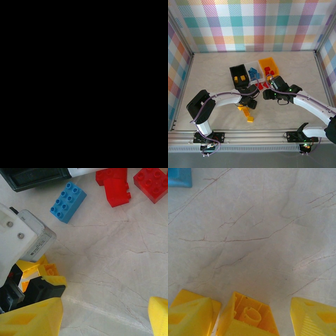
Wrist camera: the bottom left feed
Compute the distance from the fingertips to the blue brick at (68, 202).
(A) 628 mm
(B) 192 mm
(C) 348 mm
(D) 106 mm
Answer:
B
